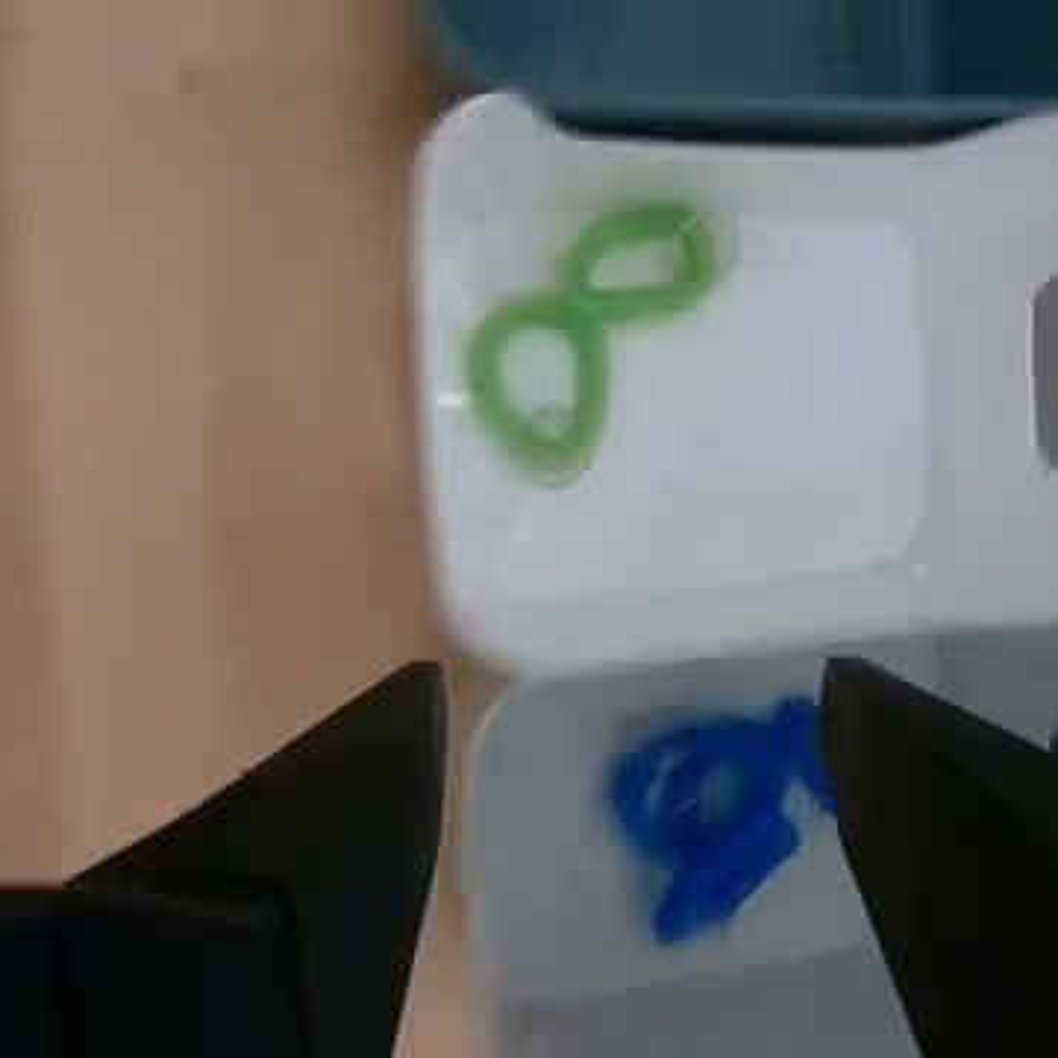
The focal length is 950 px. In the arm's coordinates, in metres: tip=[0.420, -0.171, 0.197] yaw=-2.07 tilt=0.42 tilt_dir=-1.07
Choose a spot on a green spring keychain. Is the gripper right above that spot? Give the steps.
Green spring keychain: at (548, 442)
Where the gripper would land: (462, 610)
Gap right in the picture ≈ 0.037 m
Gap up in the picture ≈ 0.047 m
Picture right, in the arm's axes = (cos(yaw), sin(yaw)) = (cos(-2.07), sin(-2.07)) = (-0.479, -0.878)
Picture up, in the arm's axes = (-sin(yaw), cos(yaw)) = (0.878, -0.479)
Move = gap right × picture right + gap up × picture up = 0.037 × (-0.479, -0.878) + 0.047 × (0.878, -0.479) = (0.024, -0.055) m
Target = tip + move = (0.420, -0.171) + (0.024, -0.055) = (0.444, -0.226) m
Length of the move = √(0.024² + (-0.055)²) = 0.060 m
Lined up (within 0.02 m)? 0.060 ≥ 0.02, so no
